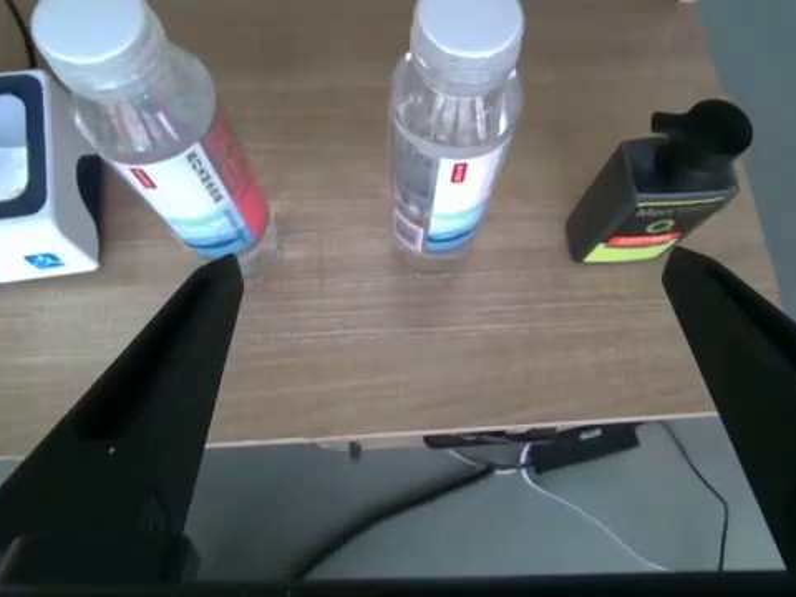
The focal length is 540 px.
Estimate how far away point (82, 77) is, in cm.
18.8
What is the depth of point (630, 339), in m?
0.372
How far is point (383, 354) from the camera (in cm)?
36.1
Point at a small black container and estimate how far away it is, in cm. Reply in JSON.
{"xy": [650, 189], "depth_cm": 29.2}
